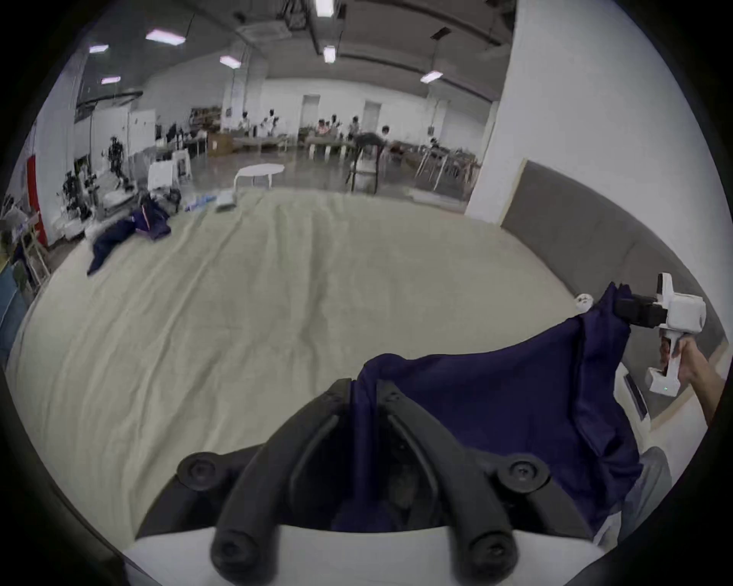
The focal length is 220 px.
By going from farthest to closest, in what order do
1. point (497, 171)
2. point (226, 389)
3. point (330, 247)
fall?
1. point (497, 171)
2. point (330, 247)
3. point (226, 389)

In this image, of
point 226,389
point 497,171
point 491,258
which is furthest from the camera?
point 497,171

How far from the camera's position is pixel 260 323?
0.272 meters

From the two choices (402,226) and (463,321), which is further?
(402,226)

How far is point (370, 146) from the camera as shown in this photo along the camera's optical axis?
96.23 inches

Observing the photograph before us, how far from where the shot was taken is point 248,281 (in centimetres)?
32.8

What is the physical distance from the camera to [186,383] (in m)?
0.183

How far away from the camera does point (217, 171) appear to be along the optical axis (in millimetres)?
3101

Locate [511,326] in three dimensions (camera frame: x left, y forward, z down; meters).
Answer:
(-0.288, 0.370, 0.065)

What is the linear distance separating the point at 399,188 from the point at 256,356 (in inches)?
144.53

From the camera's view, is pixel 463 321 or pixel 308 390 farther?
pixel 463 321

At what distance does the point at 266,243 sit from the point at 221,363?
0.283 m

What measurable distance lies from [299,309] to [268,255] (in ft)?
0.528

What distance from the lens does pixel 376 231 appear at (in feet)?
1.834

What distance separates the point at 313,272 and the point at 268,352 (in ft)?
0.570

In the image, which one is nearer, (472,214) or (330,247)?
(330,247)

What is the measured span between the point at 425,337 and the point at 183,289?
40.4 cm

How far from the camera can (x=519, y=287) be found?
498mm

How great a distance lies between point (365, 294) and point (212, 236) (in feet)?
1.275

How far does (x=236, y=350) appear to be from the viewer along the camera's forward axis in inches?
9.20

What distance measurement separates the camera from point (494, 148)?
3.400 feet

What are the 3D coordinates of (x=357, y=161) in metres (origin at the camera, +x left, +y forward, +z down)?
(0.126, 2.664, -1.842)

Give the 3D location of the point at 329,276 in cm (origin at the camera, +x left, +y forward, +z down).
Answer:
(6.5, 37.4, -3.0)
